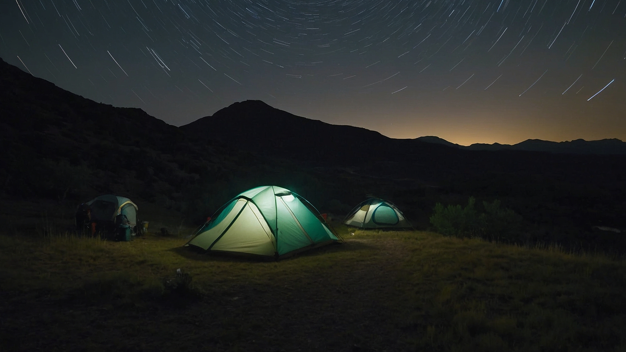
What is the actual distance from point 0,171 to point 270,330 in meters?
21.5

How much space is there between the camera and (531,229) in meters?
21.3

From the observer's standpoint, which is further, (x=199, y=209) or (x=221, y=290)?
(x=199, y=209)

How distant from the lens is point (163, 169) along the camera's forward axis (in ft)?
100

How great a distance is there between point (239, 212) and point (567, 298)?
7.84 m

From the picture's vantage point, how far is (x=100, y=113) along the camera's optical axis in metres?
41.1

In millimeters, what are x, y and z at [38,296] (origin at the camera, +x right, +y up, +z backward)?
(-4703, -2057, -6174)

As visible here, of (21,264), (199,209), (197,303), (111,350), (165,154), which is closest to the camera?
(111,350)

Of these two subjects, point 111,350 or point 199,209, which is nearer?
point 111,350

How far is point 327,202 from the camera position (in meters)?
25.2

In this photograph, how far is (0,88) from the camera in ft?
120

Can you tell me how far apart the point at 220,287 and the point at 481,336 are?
4812 mm

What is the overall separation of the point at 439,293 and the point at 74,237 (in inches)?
391

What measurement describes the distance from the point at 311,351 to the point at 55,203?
672 inches

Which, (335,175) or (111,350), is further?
(335,175)

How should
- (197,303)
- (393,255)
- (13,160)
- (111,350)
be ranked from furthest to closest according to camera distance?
(13,160)
(393,255)
(197,303)
(111,350)

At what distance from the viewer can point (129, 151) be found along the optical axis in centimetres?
3263

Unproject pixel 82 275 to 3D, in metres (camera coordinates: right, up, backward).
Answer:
(-4.83, -2.09, -7.56)

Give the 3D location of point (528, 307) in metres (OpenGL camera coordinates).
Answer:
(3.48, -2.12, -5.83)

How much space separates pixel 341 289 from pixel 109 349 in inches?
166

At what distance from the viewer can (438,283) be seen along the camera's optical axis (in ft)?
24.1

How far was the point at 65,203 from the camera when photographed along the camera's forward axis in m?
16.9

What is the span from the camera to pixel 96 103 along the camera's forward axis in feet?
147
